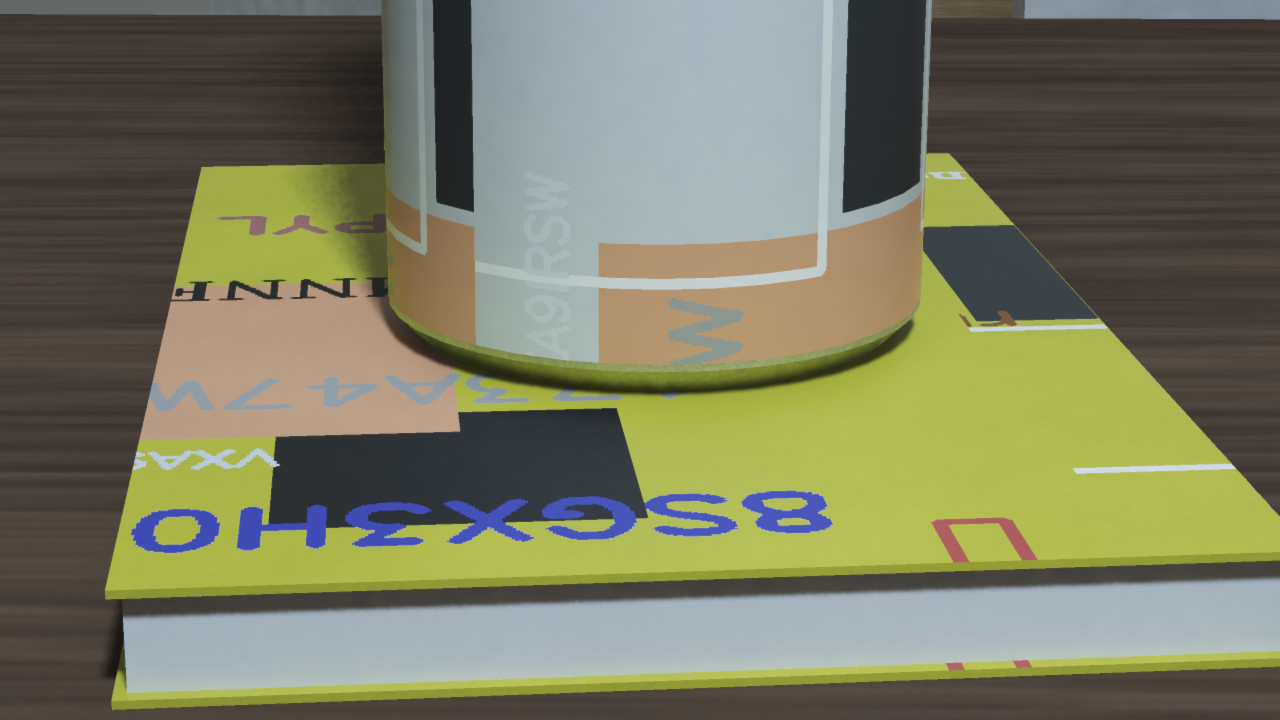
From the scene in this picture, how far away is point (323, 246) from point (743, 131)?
10.2 centimetres

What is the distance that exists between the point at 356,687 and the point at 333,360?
0.079m

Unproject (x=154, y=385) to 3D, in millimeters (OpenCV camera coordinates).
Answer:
(-63, 3, 353)

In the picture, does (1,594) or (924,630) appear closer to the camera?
(924,630)

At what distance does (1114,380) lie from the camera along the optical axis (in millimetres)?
357

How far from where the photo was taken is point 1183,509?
0.311m

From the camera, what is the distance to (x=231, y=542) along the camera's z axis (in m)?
0.300

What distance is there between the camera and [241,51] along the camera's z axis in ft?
2.090

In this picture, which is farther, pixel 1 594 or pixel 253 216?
pixel 253 216

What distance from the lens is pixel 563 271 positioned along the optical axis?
13.53 inches

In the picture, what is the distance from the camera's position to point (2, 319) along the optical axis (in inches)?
16.87

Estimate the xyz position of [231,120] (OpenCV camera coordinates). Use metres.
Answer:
(-0.085, -0.050, 0.566)

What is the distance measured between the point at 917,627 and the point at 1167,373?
0.119 m

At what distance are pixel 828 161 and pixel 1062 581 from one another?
0.071 metres

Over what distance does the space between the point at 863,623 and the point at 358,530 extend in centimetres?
5.7

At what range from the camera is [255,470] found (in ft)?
1.056

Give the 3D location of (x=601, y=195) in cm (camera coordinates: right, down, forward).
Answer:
(-0.5, -2.0, 34.0)

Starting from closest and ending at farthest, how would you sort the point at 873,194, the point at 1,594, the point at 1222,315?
the point at 1,594 → the point at 873,194 → the point at 1222,315

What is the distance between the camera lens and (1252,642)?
30.4 cm

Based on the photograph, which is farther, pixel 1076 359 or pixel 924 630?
pixel 1076 359

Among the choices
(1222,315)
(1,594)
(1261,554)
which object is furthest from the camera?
(1222,315)

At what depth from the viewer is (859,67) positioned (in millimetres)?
344

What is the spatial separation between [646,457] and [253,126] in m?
0.254
